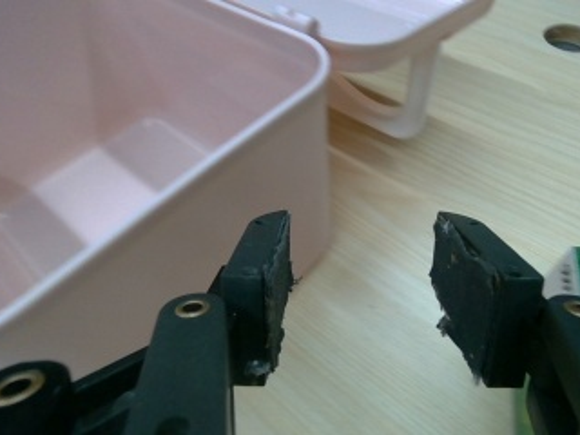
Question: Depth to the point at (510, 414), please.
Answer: 18.0 cm.

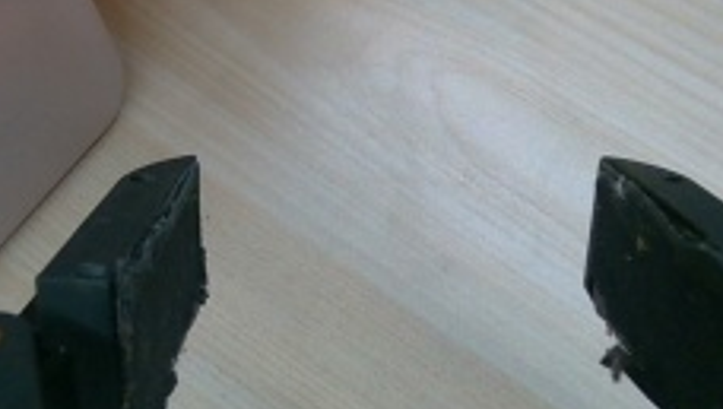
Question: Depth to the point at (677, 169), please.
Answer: 22.0 cm.

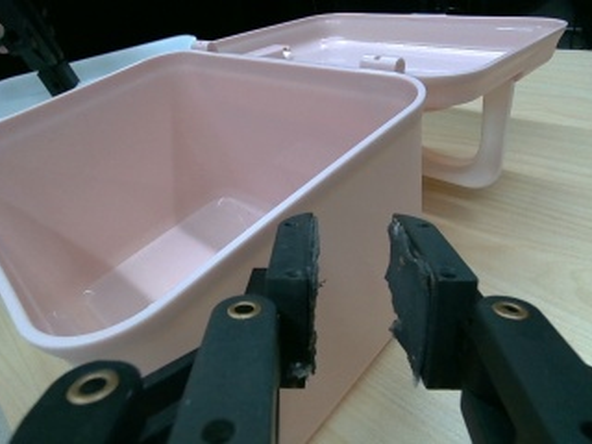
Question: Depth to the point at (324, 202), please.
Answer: 11.2 cm.

